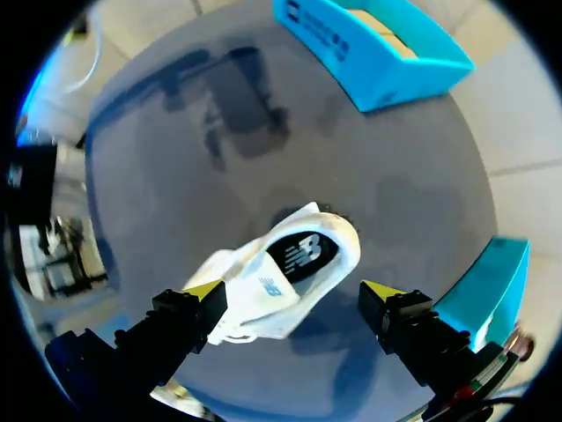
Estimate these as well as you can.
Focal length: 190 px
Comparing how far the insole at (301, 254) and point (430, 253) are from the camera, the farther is point (430, 253).
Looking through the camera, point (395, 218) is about 0.258 m away.
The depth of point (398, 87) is 0.189 m.
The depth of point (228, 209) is 0.268 m.
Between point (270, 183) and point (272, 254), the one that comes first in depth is point (272, 254).
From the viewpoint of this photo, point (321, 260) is 0.217 m away.
